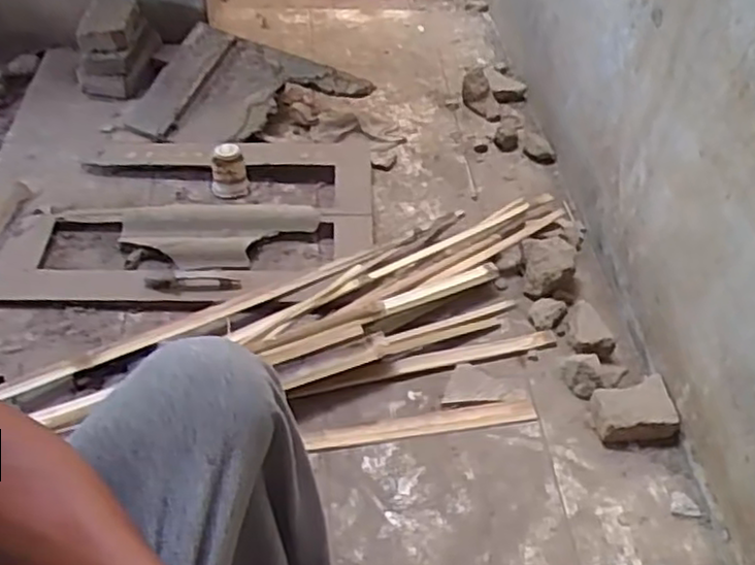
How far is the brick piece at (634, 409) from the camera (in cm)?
104.7
